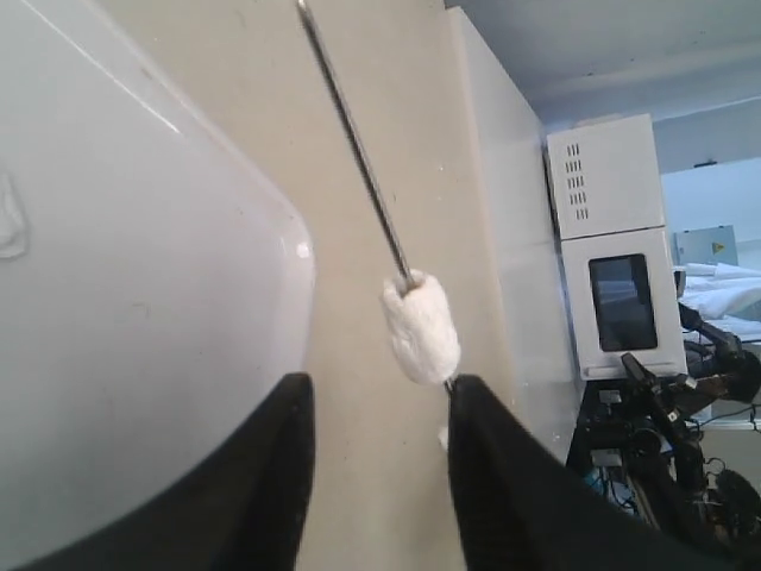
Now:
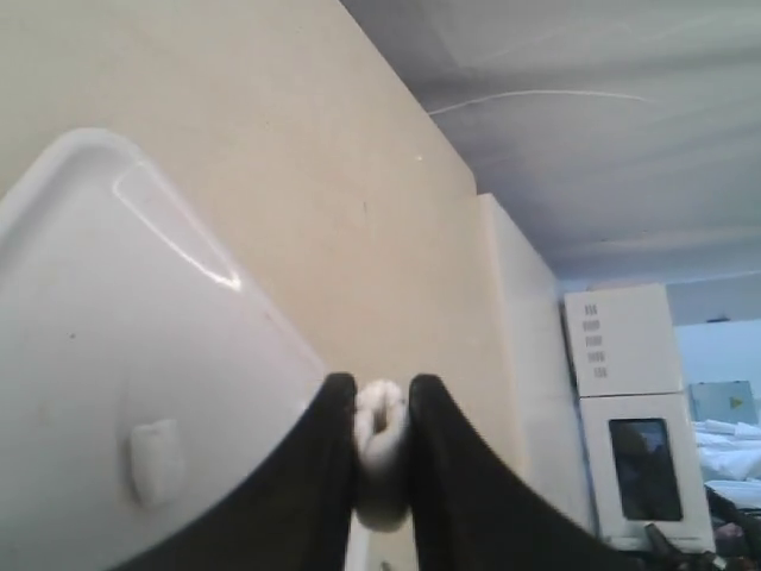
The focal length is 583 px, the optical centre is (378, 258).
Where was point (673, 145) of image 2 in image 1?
out of view
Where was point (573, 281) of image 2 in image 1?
[558, 123]
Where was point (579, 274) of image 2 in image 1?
[564, 118]
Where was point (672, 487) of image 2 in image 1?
[649, 317]
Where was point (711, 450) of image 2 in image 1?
[691, 291]
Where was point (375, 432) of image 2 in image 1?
moved
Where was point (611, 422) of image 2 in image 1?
[591, 262]
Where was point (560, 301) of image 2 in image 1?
[543, 145]
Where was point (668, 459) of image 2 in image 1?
[647, 292]
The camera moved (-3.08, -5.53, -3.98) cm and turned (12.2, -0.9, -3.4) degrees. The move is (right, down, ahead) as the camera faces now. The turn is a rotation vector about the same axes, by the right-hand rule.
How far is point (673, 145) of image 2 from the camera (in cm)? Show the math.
Same point in image 1: out of view, so can't triangulate
Depth ≈ 101.1 cm
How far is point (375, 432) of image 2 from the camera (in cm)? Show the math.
Same point in image 1: it moved, so can't triangulate
Depth ≈ 10.2 cm
